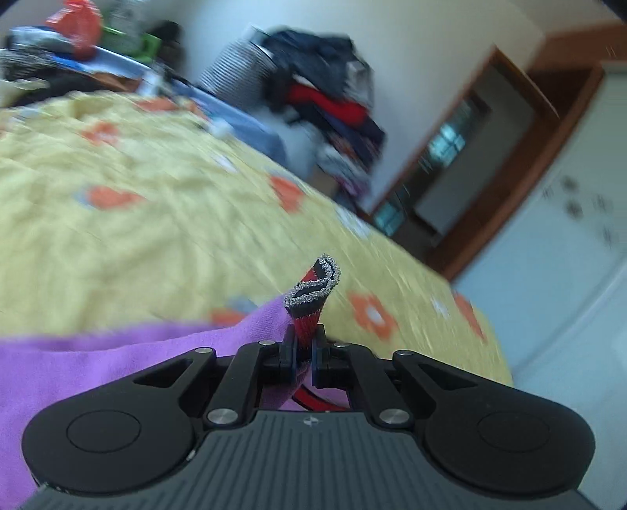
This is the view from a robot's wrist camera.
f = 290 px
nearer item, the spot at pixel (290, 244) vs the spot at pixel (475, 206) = spot at pixel (290, 244)
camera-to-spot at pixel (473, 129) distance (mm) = 2408
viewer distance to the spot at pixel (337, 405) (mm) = 301
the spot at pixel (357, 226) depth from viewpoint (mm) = 743
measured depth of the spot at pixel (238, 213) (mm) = 478
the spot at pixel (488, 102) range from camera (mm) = 2108
